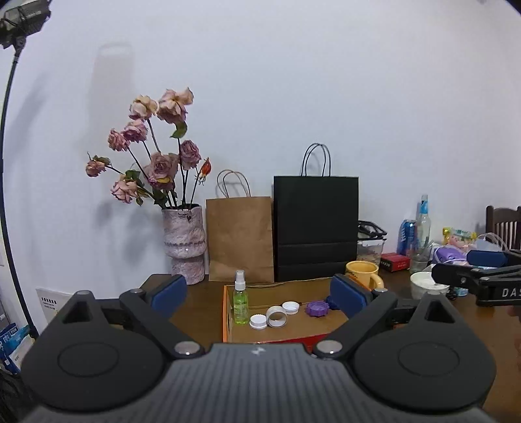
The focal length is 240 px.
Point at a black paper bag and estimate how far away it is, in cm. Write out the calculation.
Position in the image: (315, 227)
Opposite edges: (273, 212), (358, 212)
Span in the image = 358 - 273 = 85 px
Real span ~ 26.0 cm
Distance from the camera = focal length * real span / span in the image = 240 * 26.0 / 85 = 73.4 cm
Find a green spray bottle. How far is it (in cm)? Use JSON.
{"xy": [240, 303], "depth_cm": 50.4}
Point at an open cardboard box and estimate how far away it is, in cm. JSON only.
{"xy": [293, 286], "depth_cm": 59.1}
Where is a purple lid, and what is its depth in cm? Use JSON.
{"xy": [316, 308], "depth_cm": 53.3}
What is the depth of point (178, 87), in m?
0.726
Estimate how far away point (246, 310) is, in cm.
51.7
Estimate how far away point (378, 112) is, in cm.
76.4
